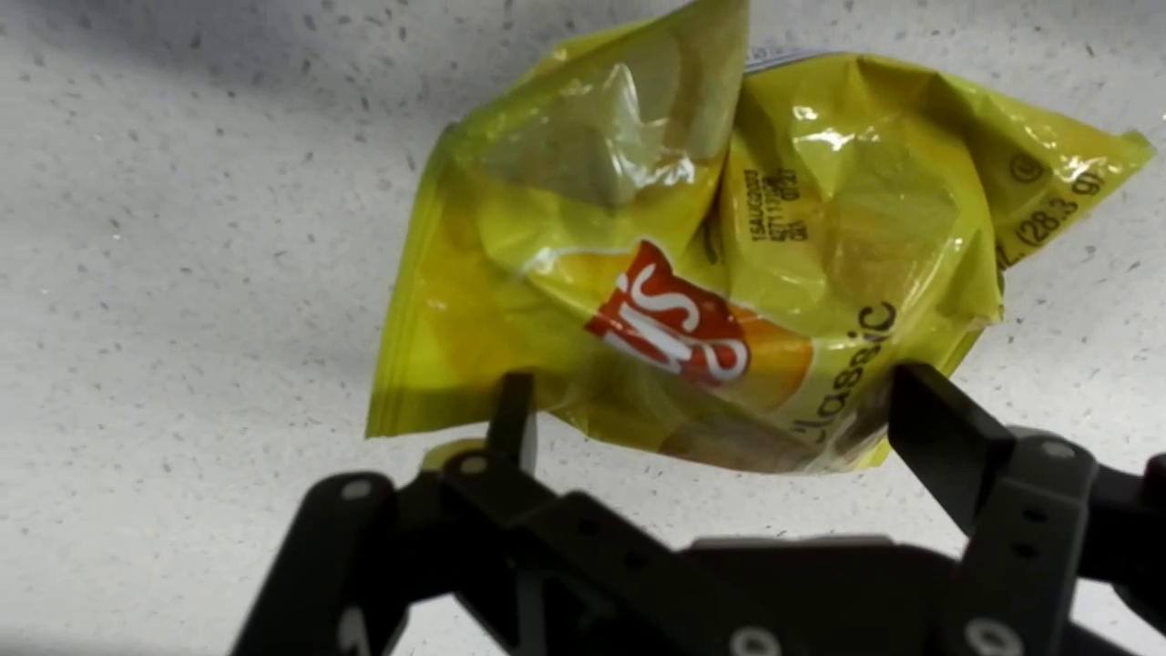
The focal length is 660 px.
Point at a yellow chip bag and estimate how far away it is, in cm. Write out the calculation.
Position in the image: (714, 233)
Edges: (415, 204), (1016, 260)
Size in pixels = √((1016 − 415)² + (260 − 204)²) = 604 px
Real size ≈ 12.4 cm
Distance = focal length × real size ÷ size in pixels = 660 × 12.4 ÷ 604 = 13.5 cm
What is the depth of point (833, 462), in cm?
15.4
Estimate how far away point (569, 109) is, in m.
0.119
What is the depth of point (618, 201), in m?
0.127
